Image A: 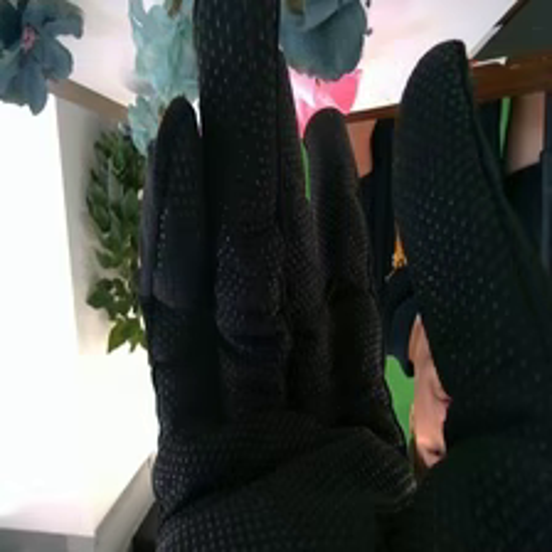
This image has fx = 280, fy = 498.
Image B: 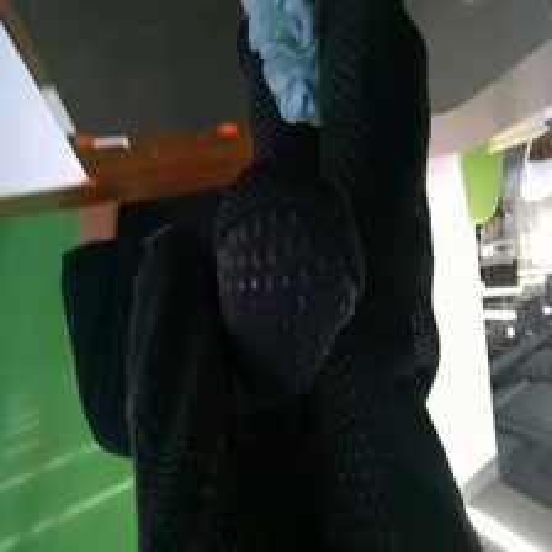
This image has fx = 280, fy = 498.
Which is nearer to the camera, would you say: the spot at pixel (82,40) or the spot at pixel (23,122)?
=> spot at pixel (82,40)
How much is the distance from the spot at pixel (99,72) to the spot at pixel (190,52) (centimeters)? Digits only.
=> 6
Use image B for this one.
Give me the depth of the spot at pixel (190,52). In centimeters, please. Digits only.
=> 17
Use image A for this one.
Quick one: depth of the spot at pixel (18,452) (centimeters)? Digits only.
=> 256
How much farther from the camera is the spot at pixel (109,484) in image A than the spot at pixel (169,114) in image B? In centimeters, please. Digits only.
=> 265
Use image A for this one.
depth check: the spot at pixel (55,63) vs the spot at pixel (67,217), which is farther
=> spot at pixel (67,217)
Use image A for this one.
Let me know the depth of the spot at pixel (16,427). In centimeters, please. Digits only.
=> 255
